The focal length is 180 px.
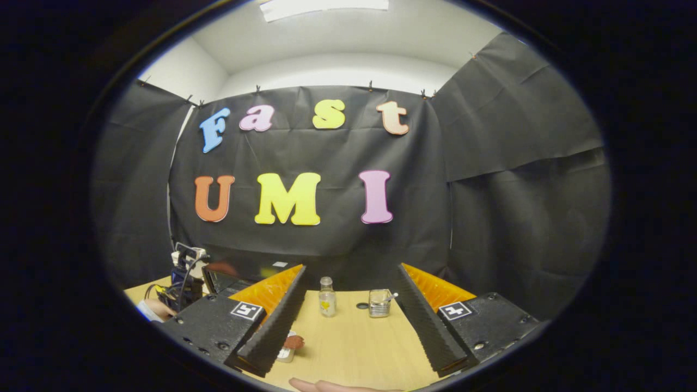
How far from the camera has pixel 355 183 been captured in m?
0.913

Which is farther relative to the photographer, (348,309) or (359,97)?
(359,97)

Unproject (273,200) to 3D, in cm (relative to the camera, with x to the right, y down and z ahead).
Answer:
(-40.3, 0.6, 86.1)

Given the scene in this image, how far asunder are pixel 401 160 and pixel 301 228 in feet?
2.205

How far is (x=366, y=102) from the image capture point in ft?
3.263

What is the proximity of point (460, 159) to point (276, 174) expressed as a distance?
99.5cm

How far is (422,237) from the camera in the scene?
87.6 cm

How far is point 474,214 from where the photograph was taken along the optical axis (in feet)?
2.238

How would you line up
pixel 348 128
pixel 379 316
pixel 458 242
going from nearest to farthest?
pixel 379 316 < pixel 458 242 < pixel 348 128

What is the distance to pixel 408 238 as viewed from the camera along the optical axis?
2.907ft

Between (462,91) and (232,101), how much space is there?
1.531m

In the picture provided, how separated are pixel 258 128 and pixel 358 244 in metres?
0.957

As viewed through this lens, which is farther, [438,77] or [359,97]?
[438,77]

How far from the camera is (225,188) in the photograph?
821 millimetres

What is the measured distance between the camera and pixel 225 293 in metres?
0.471

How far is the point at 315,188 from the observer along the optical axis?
89.5 cm

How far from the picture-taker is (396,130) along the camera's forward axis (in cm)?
95.8

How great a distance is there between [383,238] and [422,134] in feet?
2.443

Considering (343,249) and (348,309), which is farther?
(343,249)

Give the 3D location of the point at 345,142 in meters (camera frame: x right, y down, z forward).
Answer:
(-0.027, -0.368, 0.947)

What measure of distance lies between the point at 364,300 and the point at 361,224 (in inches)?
16.79

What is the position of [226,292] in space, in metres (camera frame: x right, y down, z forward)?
(-0.508, 0.432, 0.482)

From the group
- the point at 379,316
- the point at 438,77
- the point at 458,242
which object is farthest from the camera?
the point at 438,77
